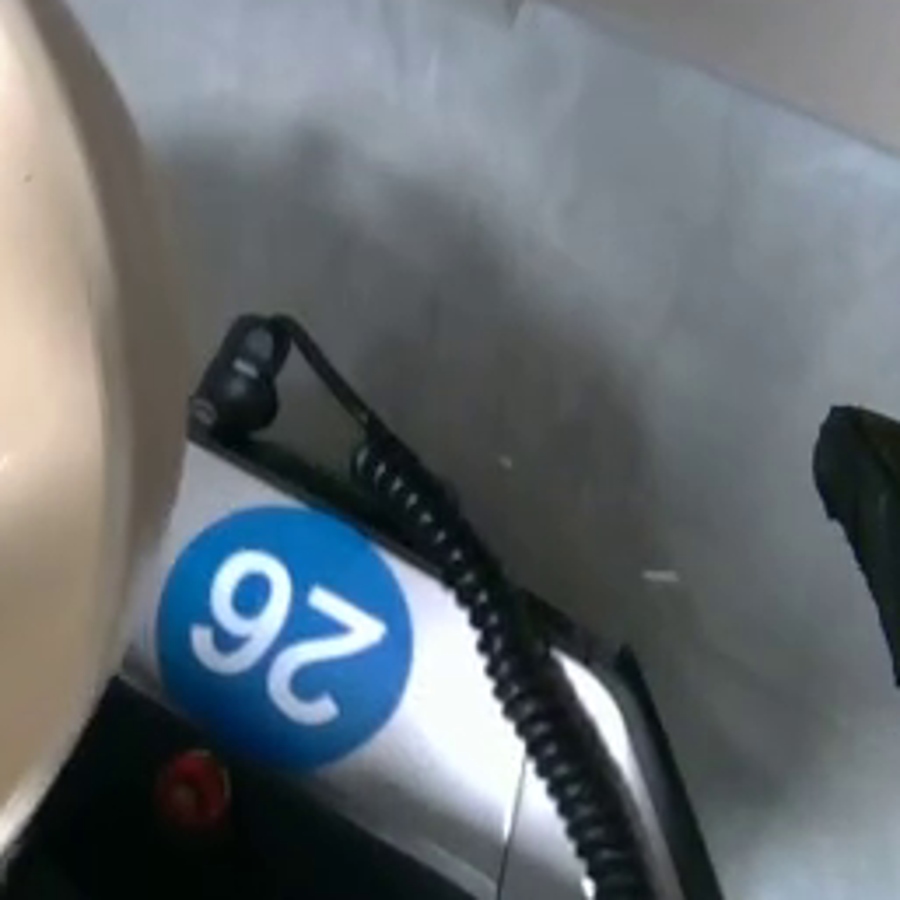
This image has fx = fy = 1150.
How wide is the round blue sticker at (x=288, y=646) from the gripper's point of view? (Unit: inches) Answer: about 3.7 inches
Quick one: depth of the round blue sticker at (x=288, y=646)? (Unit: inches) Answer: about 16.7 inches
